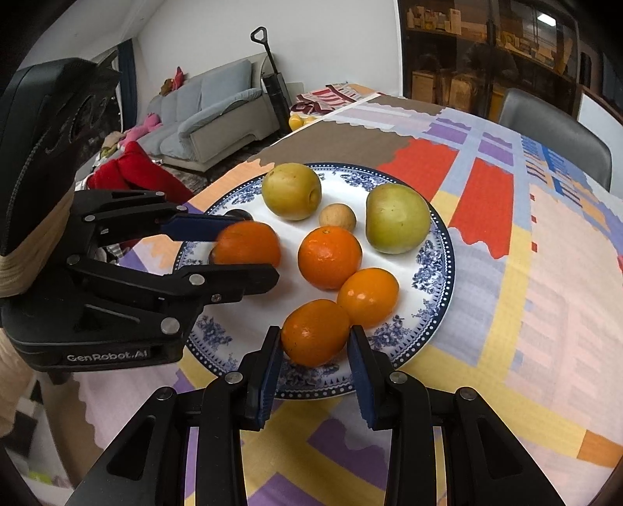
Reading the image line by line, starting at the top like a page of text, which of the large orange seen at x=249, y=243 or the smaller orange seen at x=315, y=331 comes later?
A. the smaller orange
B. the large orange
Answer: A
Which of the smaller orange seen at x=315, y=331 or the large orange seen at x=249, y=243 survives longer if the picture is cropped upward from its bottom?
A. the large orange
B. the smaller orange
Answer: A
